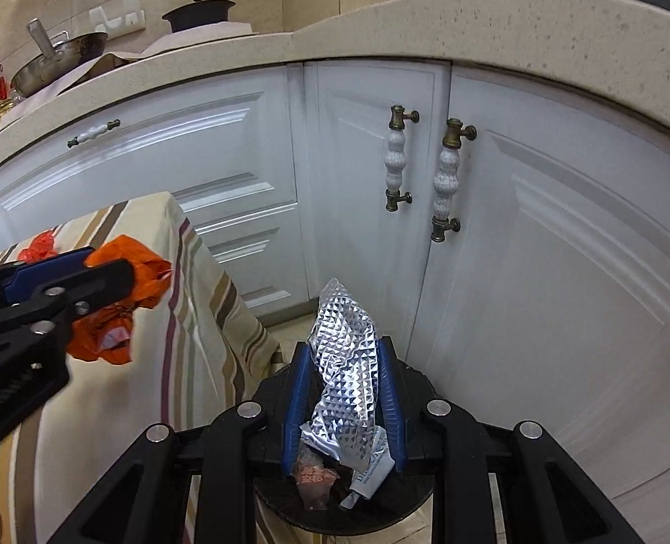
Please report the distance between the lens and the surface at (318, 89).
19.1 in

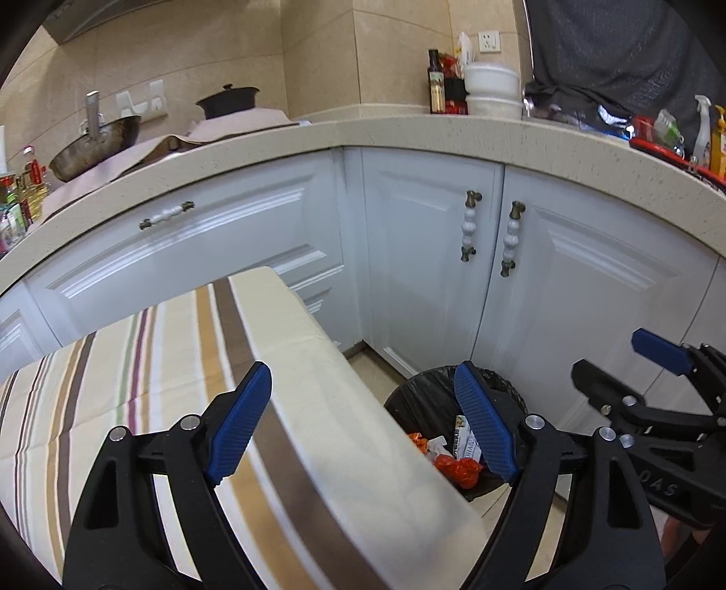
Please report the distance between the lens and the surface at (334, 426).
8.1 in

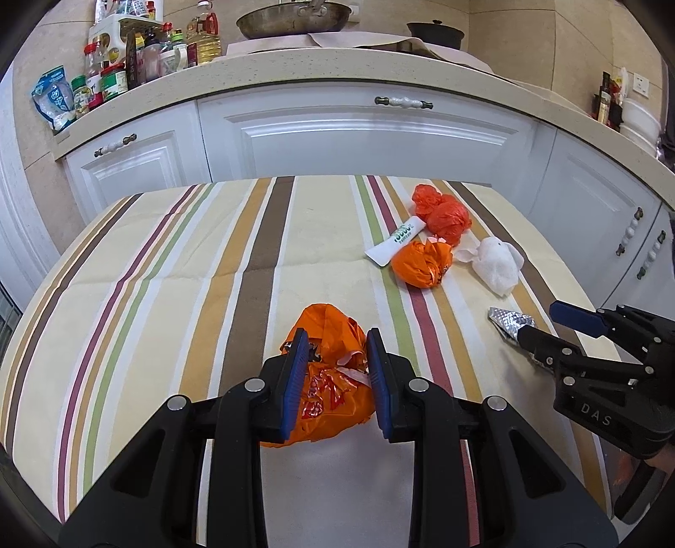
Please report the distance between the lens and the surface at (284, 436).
2.4 in

